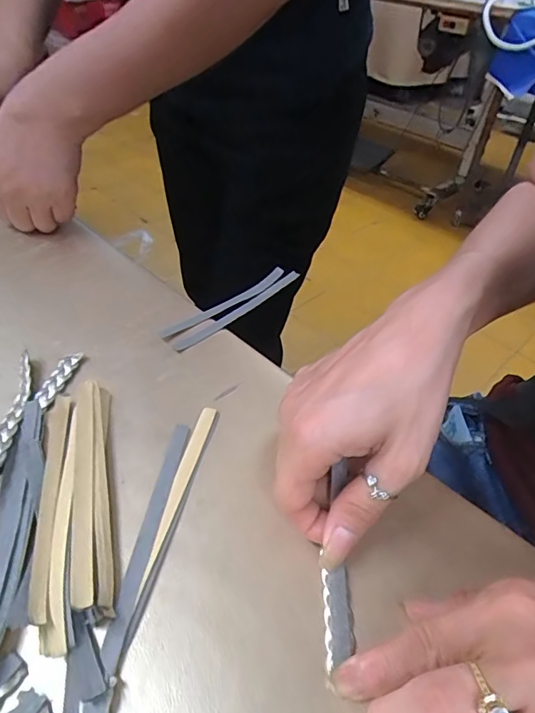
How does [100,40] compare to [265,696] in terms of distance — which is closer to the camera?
[265,696]

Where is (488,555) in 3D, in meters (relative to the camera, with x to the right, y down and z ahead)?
(0.115, 0.103, 0.249)

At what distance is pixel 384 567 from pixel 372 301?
1.78 meters

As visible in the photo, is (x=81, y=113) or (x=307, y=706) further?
(x=81, y=113)

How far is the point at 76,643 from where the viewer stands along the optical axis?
0.20 m

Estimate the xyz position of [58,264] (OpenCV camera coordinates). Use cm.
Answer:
(-17.2, -7.6, 39.5)

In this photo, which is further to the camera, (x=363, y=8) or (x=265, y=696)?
(x=363, y=8)

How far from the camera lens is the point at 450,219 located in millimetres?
2014

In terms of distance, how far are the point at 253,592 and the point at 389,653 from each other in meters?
0.07

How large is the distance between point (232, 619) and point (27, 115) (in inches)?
15.32

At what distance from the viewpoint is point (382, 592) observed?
23.1 centimetres

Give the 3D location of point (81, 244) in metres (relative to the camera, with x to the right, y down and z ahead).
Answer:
(-0.164, -0.098, 0.423)

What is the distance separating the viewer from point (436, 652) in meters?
0.19

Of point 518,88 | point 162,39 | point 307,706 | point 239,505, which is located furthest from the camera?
point 518,88

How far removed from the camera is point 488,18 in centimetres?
144.5

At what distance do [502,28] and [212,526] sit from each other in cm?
184.6

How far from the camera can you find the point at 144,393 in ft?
1.00

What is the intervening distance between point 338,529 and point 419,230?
1.95 metres

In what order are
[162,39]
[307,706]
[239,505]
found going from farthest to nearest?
1. [162,39]
2. [239,505]
3. [307,706]

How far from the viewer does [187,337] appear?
13.56 inches

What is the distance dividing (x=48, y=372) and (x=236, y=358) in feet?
0.41

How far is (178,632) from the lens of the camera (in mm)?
212

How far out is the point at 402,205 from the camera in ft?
6.64
